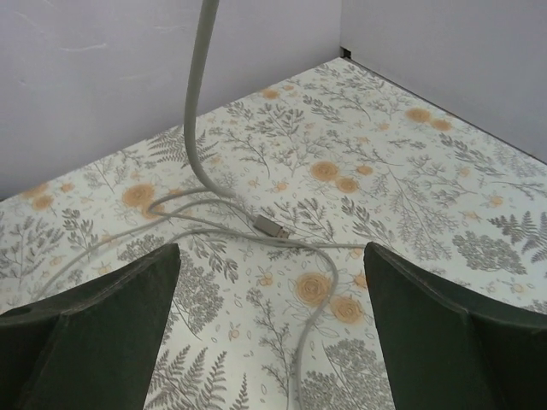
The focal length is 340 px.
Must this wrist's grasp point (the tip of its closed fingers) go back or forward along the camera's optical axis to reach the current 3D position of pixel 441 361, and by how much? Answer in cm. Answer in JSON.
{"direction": "back", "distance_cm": 6.9}

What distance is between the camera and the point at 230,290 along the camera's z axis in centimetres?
36.6

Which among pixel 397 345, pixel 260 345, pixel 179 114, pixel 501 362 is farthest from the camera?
pixel 179 114

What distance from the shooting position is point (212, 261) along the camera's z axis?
1.288ft

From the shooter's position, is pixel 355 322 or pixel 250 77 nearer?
pixel 355 322

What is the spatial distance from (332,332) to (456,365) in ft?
0.889

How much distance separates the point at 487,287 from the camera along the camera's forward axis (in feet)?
1.136

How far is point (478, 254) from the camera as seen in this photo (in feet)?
1.220

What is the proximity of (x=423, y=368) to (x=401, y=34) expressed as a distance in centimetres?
63.4

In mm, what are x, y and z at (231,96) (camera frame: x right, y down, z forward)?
(-82, -215, 641)

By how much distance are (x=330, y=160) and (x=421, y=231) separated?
164 millimetres

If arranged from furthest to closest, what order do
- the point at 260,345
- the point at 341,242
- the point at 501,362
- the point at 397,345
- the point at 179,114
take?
the point at 179,114 → the point at 341,242 → the point at 260,345 → the point at 397,345 → the point at 501,362

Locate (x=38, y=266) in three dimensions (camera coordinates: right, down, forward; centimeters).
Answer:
(-28.9, 7.0, 40.8)

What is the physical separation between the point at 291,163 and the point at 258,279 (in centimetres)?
19.2

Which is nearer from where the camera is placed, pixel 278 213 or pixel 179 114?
pixel 278 213

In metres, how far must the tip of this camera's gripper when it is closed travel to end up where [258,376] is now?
0.209

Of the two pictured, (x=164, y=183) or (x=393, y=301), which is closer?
(x=393, y=301)

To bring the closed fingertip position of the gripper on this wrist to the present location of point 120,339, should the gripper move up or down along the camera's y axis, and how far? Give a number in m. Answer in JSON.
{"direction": "down", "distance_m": 0.017}

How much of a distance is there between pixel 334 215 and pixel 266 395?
0.218 meters

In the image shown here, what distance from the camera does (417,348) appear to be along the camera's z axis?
0.307ft

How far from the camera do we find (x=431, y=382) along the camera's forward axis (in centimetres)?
8.6

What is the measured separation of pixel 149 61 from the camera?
525mm

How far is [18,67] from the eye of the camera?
44.0cm

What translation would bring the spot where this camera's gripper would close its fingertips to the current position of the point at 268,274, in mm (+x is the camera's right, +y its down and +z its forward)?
(-4, 55, 227)

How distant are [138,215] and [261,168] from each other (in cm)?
18.1

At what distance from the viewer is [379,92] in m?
0.596

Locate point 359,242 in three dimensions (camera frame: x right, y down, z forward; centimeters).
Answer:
(10.1, 3.9, 39.5)
